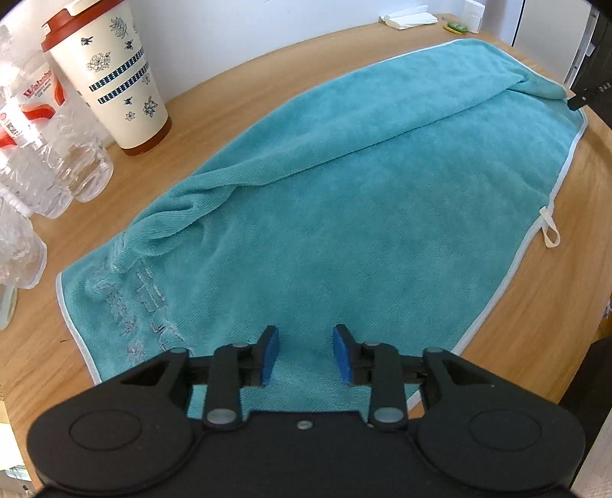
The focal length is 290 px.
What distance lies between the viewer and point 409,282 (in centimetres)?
17.1

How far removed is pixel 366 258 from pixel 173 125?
0.262m

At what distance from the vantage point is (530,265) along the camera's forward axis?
0.544ft

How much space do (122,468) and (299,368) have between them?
128 millimetres

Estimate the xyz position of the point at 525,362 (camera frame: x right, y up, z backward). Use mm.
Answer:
(149, -68, -142)

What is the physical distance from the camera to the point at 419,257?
0.177m

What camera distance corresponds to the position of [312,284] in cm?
17.7

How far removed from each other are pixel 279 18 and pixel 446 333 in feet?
1.334

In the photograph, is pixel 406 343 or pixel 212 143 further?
pixel 212 143

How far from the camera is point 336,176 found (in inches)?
8.05

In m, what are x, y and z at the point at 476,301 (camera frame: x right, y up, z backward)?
(0.111, -0.026, -0.162)

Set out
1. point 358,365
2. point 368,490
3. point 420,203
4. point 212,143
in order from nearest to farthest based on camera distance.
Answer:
point 368,490 → point 358,365 → point 420,203 → point 212,143

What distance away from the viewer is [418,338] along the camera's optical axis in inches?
6.23

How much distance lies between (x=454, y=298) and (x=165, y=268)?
0.661 ft

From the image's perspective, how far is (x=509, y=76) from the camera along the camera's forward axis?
235 mm

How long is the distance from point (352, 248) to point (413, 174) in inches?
3.19

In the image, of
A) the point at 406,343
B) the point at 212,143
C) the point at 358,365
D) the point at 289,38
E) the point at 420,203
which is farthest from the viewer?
the point at 289,38

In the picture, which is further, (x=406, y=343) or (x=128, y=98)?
(x=128, y=98)

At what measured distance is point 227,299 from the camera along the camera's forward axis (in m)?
0.177

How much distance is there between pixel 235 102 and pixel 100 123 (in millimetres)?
156

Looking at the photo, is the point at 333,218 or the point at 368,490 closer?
the point at 368,490

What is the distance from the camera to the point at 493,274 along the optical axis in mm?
167

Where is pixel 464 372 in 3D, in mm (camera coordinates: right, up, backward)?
(51, -35, -76)
